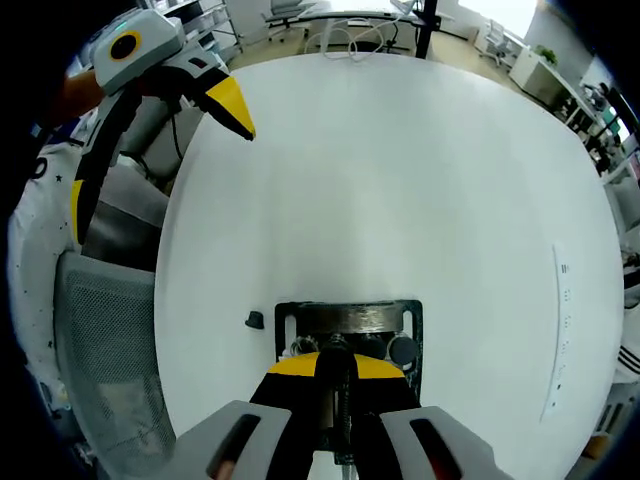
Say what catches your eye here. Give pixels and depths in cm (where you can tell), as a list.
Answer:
- dark vise [348, 316]: 14.9 cm
- white power strip [560, 340]
- small dark rubber stopper [333, 347]: 12.7 cm

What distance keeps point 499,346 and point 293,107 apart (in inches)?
16.60

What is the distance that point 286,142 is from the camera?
0.242 m

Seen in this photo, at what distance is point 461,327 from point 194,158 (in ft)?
1.364

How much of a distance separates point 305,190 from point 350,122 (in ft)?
0.402

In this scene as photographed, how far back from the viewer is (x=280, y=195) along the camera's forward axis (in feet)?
0.735

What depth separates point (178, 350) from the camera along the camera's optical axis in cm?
19.1

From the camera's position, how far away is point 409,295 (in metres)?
0.192

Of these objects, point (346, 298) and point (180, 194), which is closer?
point (346, 298)

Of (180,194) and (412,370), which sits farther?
(180,194)

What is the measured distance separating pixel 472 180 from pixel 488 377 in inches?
9.58

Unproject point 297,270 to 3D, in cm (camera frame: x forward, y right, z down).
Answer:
(20.4, -3.2, 1.5)

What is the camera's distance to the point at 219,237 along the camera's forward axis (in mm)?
218

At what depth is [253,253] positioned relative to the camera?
0.692ft

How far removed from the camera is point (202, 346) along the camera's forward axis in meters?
0.191

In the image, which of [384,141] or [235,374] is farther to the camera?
[384,141]

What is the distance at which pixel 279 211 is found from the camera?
0.220 m

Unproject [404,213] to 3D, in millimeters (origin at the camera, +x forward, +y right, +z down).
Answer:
(211, 78, -43)
